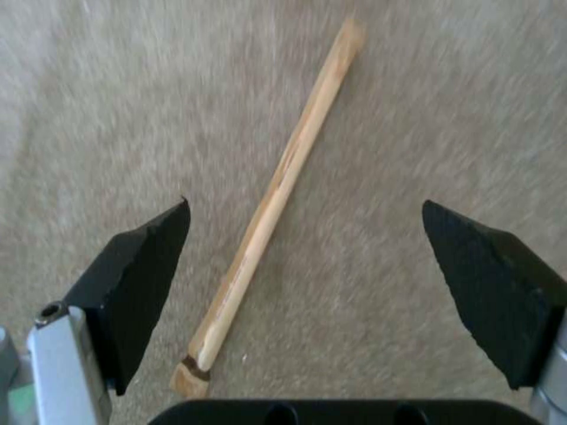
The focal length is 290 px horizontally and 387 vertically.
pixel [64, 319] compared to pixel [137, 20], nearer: pixel [64, 319]
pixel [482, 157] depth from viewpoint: 226 mm
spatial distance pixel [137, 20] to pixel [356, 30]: 236 mm
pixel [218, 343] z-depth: 206 mm
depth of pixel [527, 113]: 231 mm
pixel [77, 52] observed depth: 314 mm
